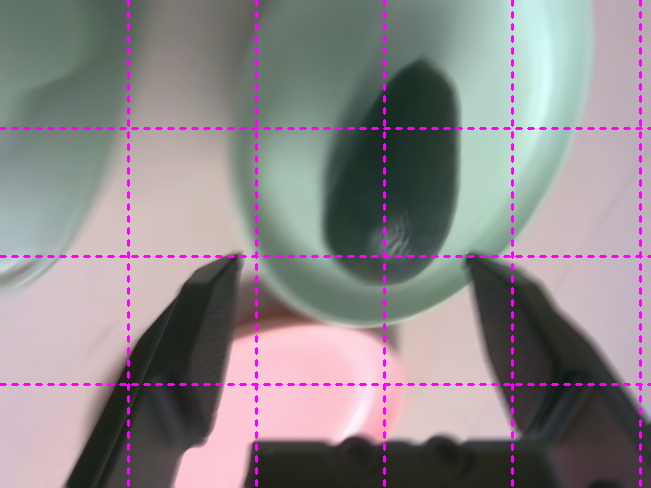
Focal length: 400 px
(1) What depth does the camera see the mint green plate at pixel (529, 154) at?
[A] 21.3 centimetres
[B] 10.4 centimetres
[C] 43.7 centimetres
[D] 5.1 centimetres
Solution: [A]
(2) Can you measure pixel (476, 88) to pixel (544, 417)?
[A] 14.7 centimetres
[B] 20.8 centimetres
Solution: [A]
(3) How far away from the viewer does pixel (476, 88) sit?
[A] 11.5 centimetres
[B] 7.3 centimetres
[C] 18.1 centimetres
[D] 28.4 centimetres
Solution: [C]
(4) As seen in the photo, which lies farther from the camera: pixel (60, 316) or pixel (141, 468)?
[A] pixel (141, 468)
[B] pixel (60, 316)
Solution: [B]
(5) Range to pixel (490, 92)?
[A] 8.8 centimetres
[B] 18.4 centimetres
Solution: [B]
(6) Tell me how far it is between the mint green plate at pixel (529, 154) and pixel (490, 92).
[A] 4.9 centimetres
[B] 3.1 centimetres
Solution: [A]
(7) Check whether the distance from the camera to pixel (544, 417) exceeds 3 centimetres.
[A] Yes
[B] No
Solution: [A]
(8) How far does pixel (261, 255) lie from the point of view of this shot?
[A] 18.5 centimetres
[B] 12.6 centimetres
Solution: [A]
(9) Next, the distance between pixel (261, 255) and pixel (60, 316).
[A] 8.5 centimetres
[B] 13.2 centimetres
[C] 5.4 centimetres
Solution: [A]
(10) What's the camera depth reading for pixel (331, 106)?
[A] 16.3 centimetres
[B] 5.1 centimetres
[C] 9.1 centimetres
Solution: [A]
